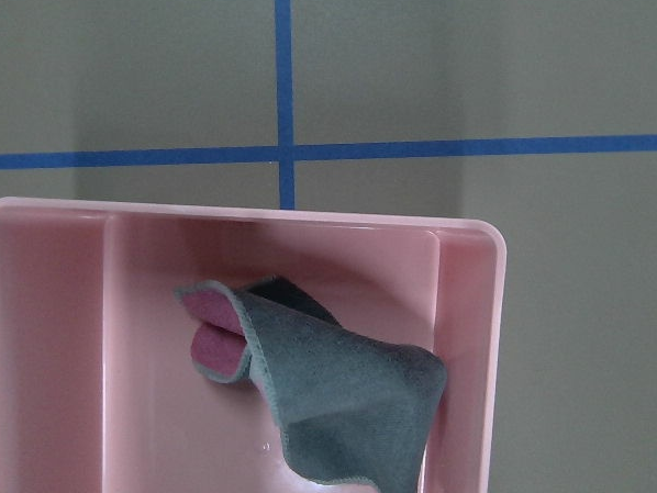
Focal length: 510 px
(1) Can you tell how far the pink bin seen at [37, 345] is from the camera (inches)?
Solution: 11.0
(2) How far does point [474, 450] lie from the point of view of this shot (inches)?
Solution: 10.0
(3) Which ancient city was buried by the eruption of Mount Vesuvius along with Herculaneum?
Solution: Pompeii
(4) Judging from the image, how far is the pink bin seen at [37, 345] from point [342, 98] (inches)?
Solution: 9.1
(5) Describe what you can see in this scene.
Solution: A pink plastic container sits on a plain grey-beige surface, with a crumpled cloth inside it. The cloth is grey on one side and deep pink on the other. Behind the container, strips of blue tape form a cross on the surface.
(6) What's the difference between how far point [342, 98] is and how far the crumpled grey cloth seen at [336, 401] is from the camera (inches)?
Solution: 1.9
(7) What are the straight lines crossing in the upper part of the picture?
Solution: Strips of blue tape
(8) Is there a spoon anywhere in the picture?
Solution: No, there isn't.
